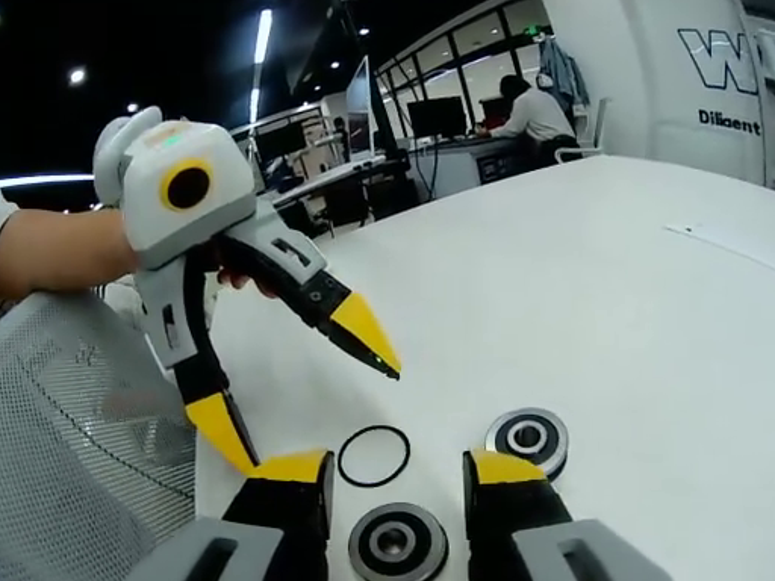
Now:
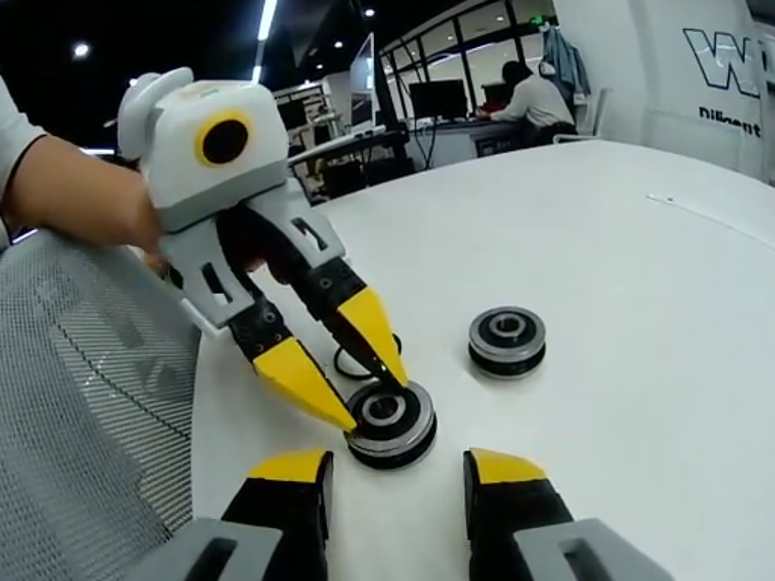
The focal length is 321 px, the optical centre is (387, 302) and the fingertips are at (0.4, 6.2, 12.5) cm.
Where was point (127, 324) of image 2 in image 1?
[120, 388]
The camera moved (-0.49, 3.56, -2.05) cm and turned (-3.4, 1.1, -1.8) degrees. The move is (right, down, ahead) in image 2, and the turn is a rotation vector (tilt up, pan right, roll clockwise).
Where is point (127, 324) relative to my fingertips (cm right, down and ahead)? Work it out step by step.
Same point in image 1: (120, 388)
Lens distortion: too large to triangulate
Depth ≈ 20.6 cm
Right of the camera ≈ -22.2 cm
Down from the camera ≈ 1.9 cm
From the fingertips = (right, down, depth) - fingertips = (-22.2, 1.9, 20.6) - (0.4, 6.2, 12.5) = (-22.6, -4.3, 8.1) cm
Between the fingers? no
